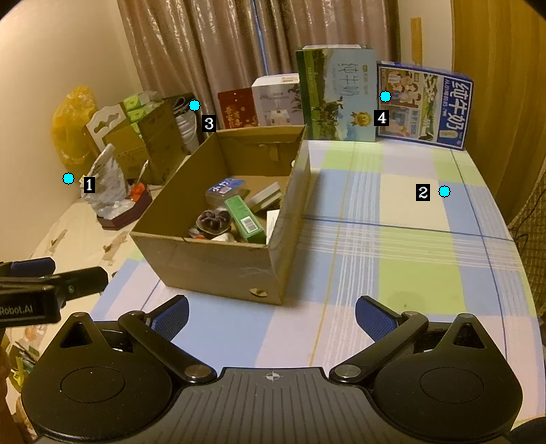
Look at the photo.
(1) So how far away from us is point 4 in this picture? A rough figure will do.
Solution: The depth at point 4 is 0.57 m.
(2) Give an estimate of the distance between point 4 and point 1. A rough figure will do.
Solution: Measured in 3D, the distance from point 4 to point 1 is 1.82 m.
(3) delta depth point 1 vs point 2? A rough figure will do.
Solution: Depth-wise, point 1 exceeds point 2 by 0.80 m.
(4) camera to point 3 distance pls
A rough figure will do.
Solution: Point 3 is at a depth of 1.54 m.
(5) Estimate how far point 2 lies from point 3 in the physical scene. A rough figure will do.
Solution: Point 3 and point 2 are 1.62 m apart.
